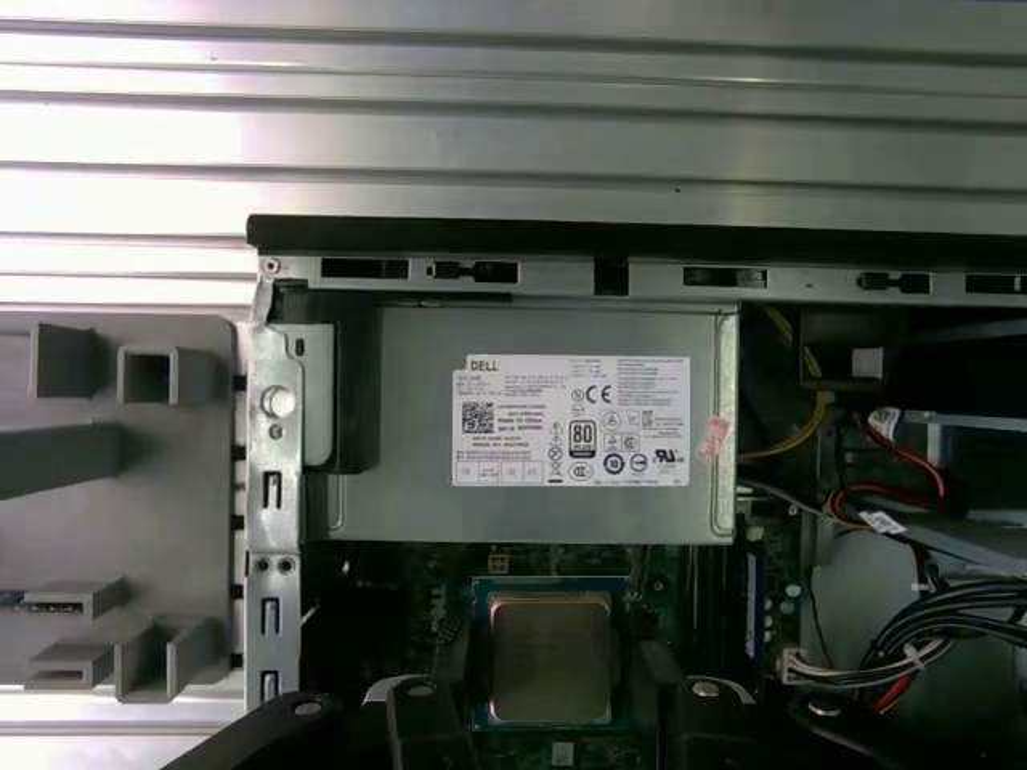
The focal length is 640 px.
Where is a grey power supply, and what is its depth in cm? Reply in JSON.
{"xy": [530, 424], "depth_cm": 20.7}
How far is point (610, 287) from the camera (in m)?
0.200
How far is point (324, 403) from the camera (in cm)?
19.3
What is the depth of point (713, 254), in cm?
19.7
